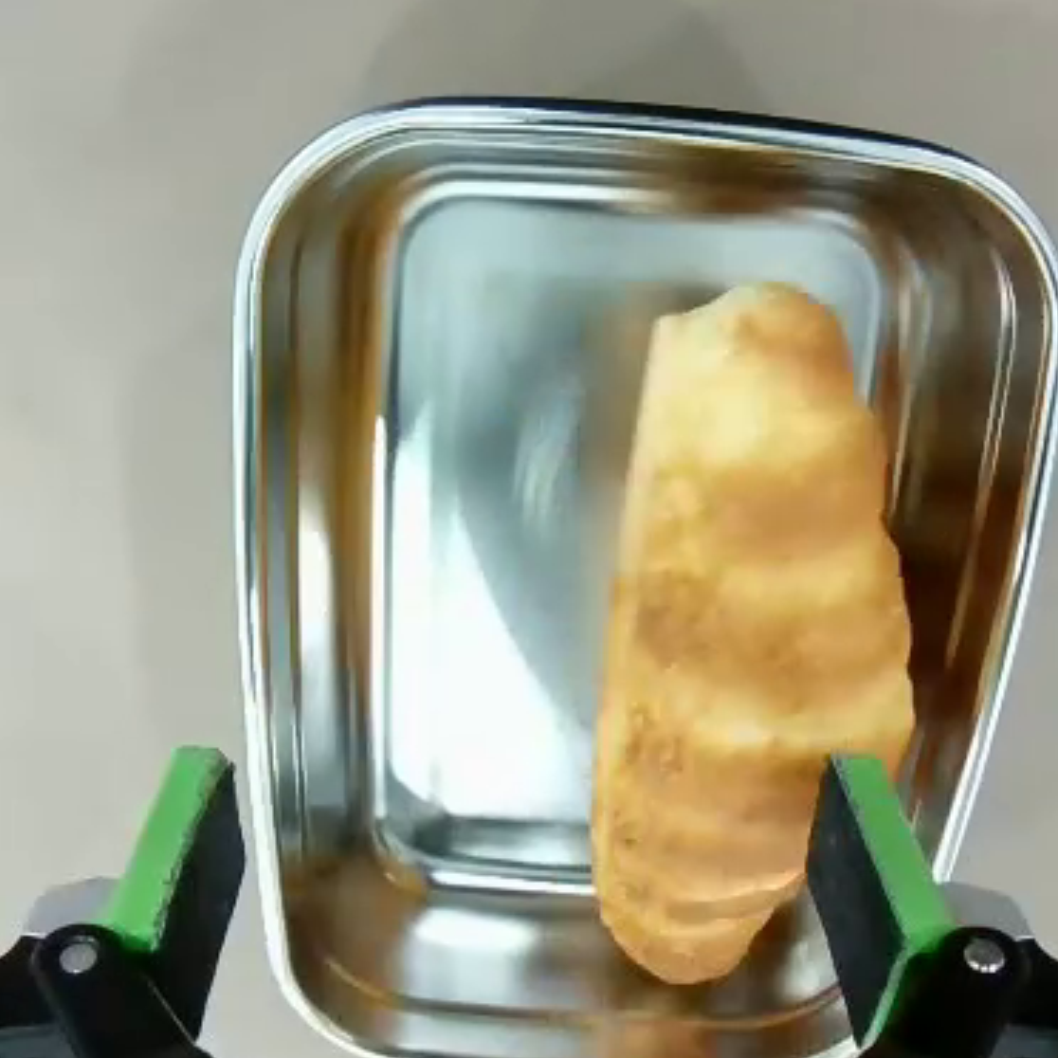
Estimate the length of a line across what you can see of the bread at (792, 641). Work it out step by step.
Actual size ≈ 5.0 cm
Edges: (609, 620), (906, 654)
Size in pixels = √((906 − 609)² + (654 − 620)²) = 299 px
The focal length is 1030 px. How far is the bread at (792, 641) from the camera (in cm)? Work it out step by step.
Distance from the camera = focal length × actual size / size in pixels = 1030 × 5.0 / 299 = 17.2 cm
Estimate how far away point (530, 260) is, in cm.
19.2
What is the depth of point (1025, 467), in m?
0.151
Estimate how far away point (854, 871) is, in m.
0.109
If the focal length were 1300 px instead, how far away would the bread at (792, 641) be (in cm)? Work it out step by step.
Distance from the camera = focal length × actual size / size in pixels = 1300 × 5.0 / 299 = 21.7 cm
